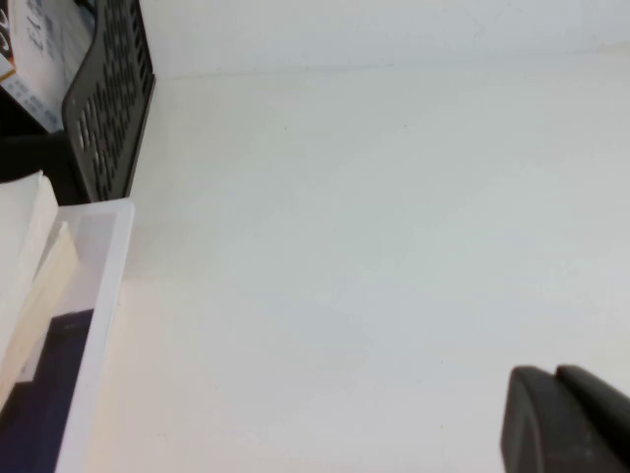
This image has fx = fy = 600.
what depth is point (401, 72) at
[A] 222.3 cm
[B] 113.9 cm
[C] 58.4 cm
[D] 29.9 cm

[C] 58.4 cm

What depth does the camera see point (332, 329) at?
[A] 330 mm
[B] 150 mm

[A] 330 mm

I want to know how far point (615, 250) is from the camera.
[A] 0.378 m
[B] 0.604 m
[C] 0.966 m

[A] 0.378 m

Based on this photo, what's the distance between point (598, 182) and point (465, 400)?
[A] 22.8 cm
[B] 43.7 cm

[A] 22.8 cm

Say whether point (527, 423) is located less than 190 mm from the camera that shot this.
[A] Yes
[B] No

[A] Yes

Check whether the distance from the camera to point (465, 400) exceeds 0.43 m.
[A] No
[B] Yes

[A] No

